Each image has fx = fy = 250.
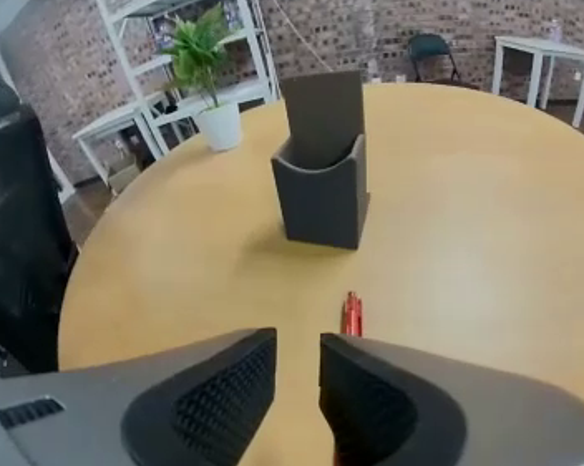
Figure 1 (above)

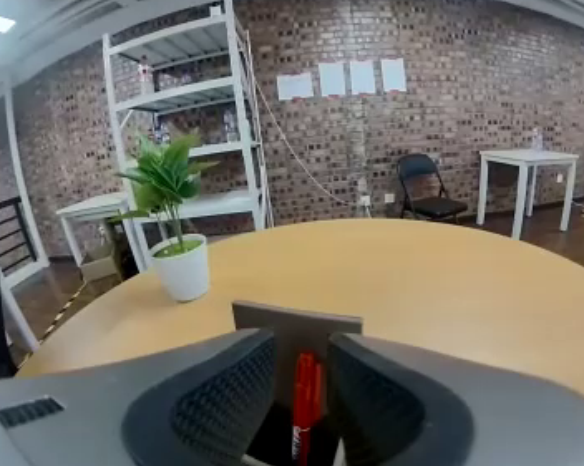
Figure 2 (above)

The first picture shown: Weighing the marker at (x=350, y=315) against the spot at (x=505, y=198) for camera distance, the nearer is the marker at (x=350, y=315).
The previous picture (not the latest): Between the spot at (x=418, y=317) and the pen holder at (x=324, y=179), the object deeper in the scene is the pen holder at (x=324, y=179).
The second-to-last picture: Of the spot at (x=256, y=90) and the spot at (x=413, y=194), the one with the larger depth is the spot at (x=256, y=90).
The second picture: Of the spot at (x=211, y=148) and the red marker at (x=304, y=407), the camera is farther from the spot at (x=211, y=148).
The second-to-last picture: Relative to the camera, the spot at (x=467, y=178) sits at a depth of 11.3 inches.
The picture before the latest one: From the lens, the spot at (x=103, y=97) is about 80.8 inches away.
